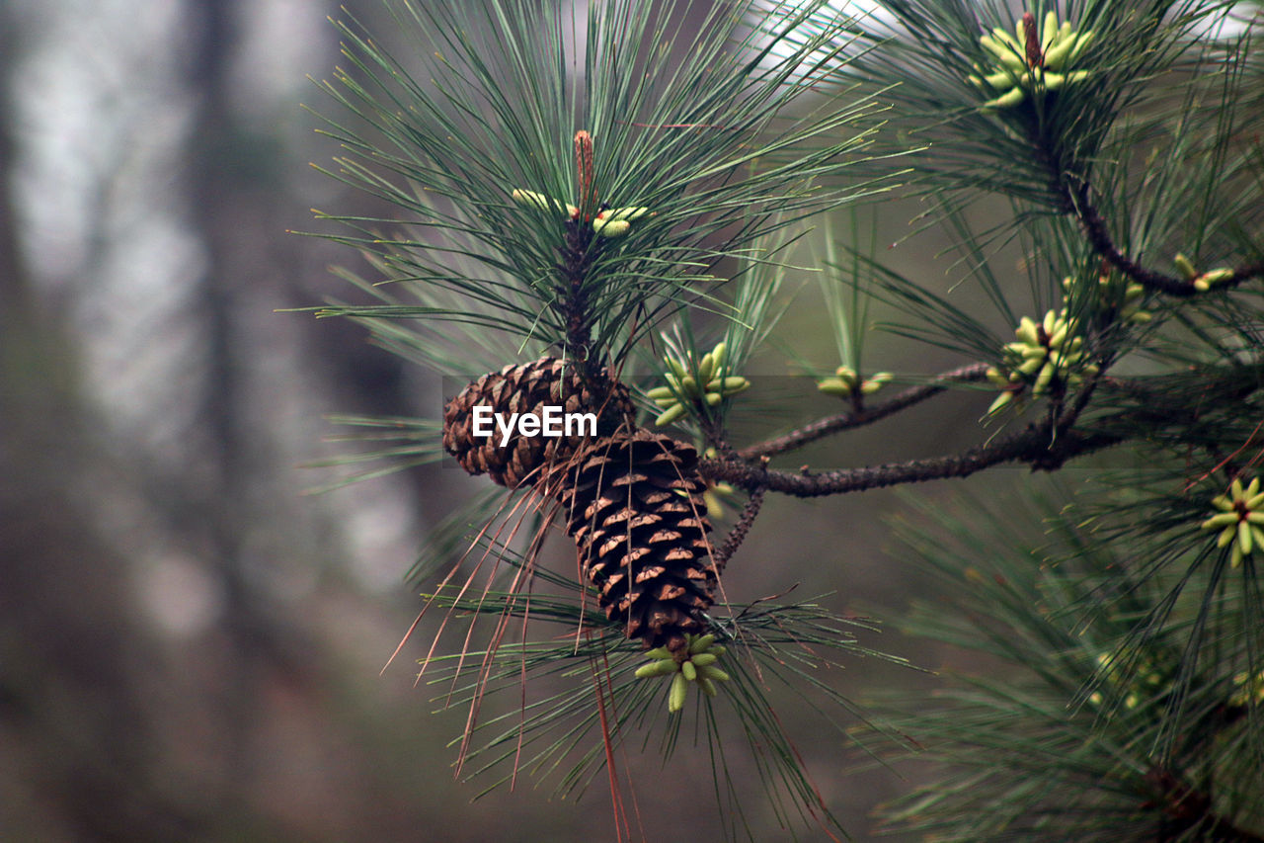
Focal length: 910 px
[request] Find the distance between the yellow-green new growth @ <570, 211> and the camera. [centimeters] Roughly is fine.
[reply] 32 centimeters
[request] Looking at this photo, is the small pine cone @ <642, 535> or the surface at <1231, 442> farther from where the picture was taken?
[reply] the surface at <1231, 442>
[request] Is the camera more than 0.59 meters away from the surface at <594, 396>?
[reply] no
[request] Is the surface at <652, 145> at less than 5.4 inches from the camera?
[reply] no
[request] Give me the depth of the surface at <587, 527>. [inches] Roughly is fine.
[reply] 13 inches
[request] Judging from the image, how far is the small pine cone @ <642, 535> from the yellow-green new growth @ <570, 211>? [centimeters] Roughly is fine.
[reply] 12 centimeters
